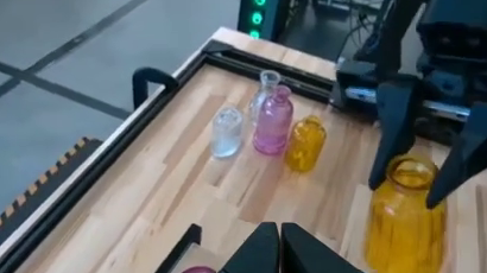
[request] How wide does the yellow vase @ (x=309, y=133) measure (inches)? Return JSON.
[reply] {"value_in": 2.3}
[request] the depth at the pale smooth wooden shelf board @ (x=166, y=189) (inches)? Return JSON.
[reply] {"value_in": 25.5}
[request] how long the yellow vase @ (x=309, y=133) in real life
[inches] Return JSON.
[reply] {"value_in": 4.2}
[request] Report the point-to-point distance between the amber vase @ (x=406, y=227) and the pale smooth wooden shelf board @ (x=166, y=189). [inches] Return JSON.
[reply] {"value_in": 18.0}
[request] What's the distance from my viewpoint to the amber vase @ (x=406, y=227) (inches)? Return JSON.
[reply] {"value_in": 10.1}
